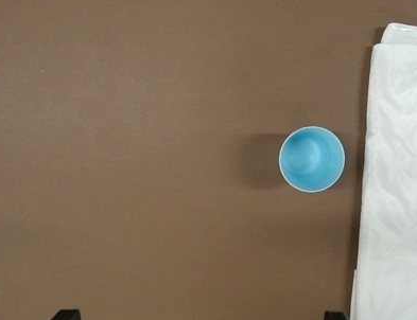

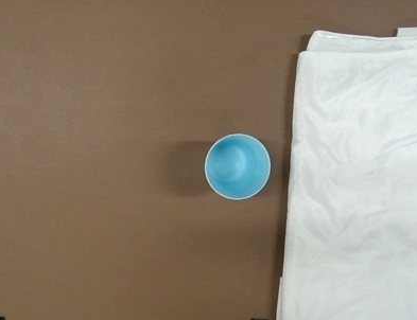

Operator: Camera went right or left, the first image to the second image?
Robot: right
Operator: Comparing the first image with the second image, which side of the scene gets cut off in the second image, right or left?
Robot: left
